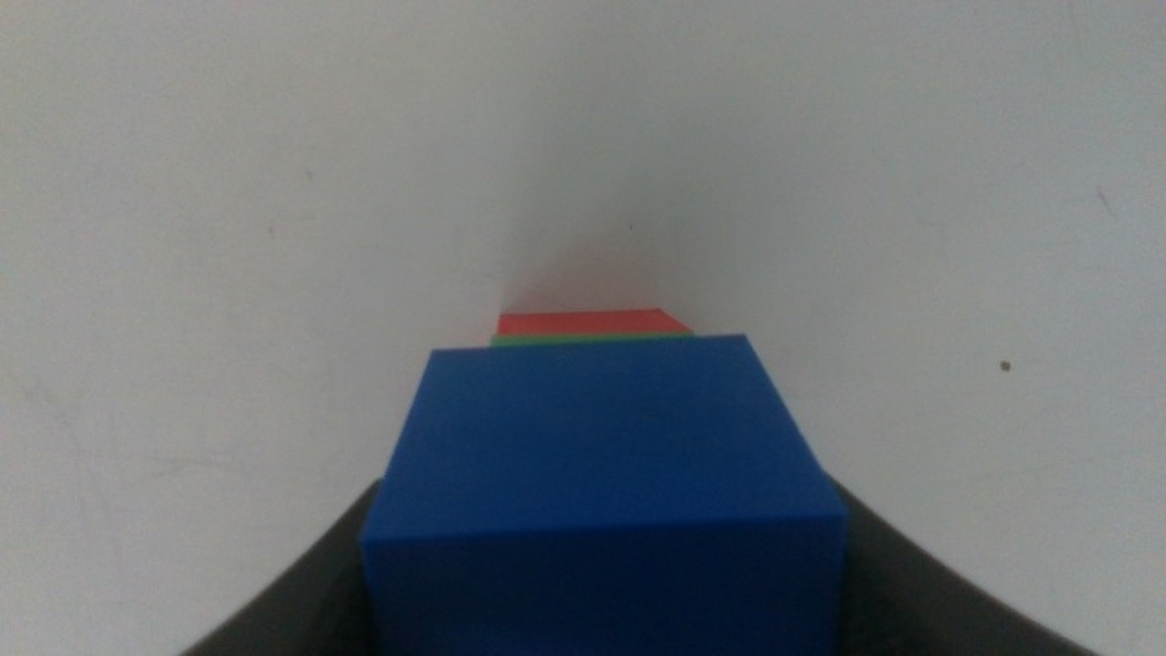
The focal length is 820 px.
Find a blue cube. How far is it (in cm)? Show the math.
Position in the image: (609, 512)
Edge pixels: (378, 495), (837, 495)
Span in the image = 837 - 378 = 459 px
Physical span: about 5.7 cm
Depth = focal length * physical span / span in the image = 820 * 5.7 / 459 = 10.2 cm
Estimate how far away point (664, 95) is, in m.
0.244
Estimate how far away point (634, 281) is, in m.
0.250
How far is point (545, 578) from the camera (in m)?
0.094
